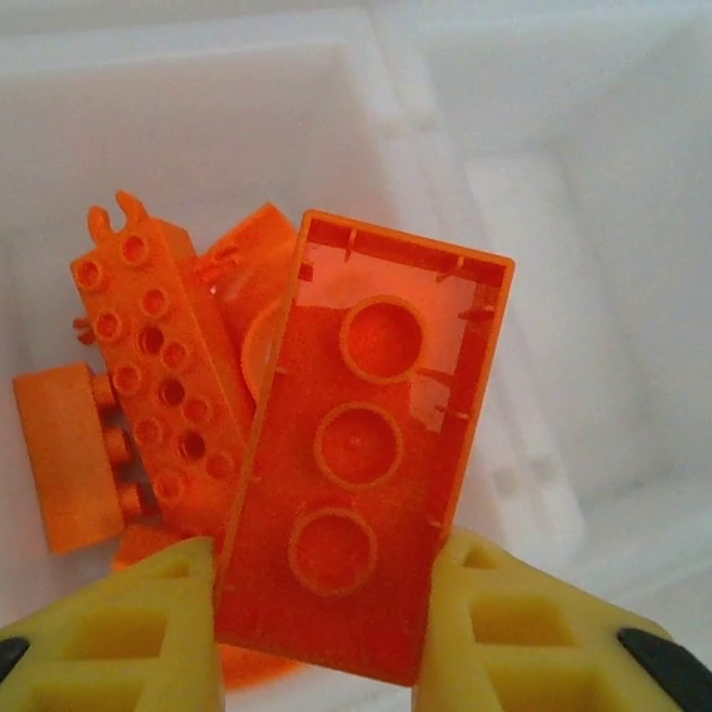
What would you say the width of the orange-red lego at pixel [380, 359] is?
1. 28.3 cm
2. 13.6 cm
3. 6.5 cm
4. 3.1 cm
4. 3.1 cm
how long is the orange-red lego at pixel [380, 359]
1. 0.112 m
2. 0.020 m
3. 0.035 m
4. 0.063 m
4. 0.063 m
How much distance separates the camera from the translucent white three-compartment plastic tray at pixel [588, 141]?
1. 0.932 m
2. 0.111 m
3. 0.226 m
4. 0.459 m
3. 0.226 m
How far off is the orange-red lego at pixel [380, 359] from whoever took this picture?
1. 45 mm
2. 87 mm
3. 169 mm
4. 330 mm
2. 87 mm
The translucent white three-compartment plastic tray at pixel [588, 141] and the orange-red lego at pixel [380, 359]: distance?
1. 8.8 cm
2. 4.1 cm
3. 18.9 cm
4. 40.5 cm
3. 18.9 cm
